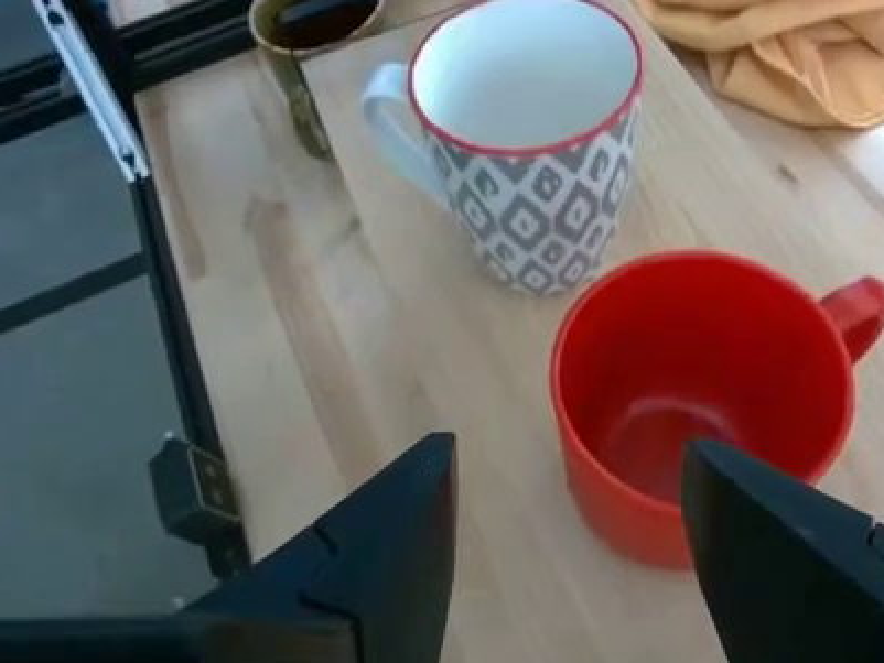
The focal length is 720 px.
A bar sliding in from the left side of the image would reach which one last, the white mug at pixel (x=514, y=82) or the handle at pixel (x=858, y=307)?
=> The handle
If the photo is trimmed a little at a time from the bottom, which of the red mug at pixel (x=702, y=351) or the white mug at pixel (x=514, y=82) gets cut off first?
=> The red mug
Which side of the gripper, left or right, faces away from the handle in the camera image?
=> Left
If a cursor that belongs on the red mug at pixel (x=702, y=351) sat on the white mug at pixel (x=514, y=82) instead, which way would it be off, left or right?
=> Left
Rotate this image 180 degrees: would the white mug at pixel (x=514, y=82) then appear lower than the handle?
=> Yes
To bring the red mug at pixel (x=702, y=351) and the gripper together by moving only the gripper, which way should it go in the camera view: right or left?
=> Right
